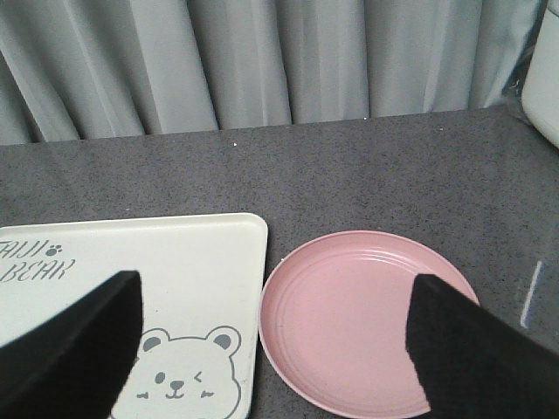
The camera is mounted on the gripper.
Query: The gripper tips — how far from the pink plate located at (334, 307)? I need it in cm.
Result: 32.2 centimeters
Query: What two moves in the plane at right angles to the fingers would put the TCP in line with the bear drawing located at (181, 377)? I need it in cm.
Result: 8.6 centimeters left, 22.3 centimeters down
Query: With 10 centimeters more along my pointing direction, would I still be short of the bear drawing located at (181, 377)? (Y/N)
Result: Y
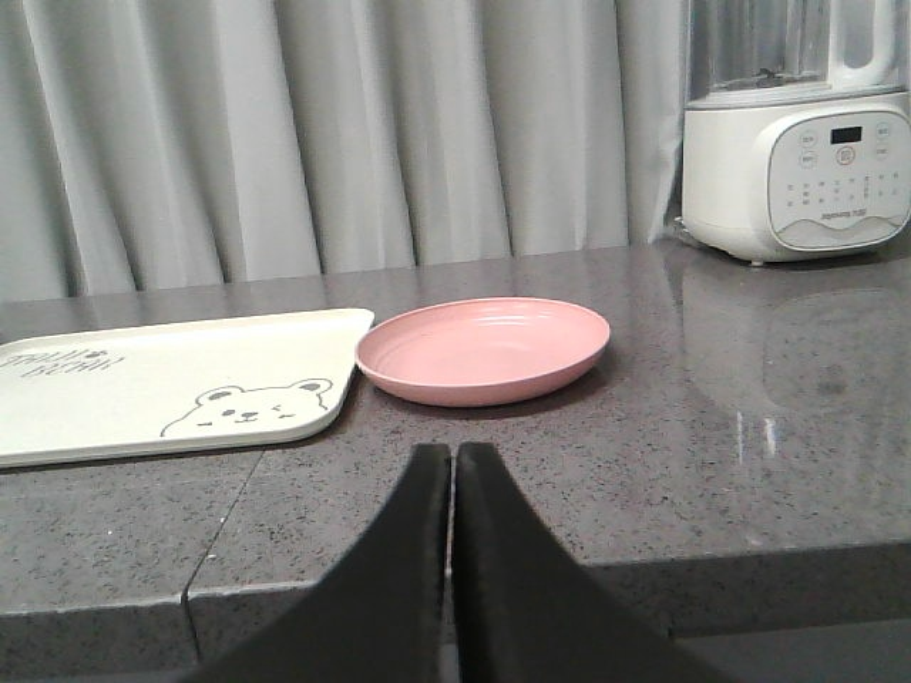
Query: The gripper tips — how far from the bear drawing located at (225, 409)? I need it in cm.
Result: 43.8 centimeters
